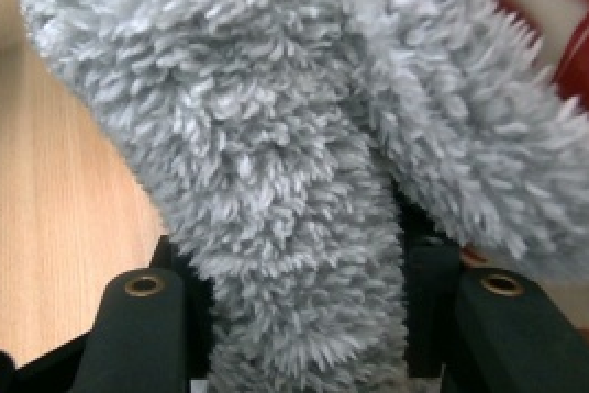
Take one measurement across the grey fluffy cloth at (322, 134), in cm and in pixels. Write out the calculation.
True size ≈ 6.1 cm
Edge pixels: (160, 207), (533, 41)
Size in the image = √((533 − 160)² + (207 − 41)²) = 408 px
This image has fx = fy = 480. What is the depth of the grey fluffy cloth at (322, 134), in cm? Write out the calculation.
Distance = focal length × true size / size in the image = 480 × 6.1 / 408 = 7.2 cm
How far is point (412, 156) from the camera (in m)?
0.072
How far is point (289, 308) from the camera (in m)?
0.073
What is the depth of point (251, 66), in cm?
6.8
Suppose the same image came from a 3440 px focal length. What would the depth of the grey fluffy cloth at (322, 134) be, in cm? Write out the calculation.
Distance = focal length × true size / size in the image = 3440 × 6.1 / 408 = 51.4 cm
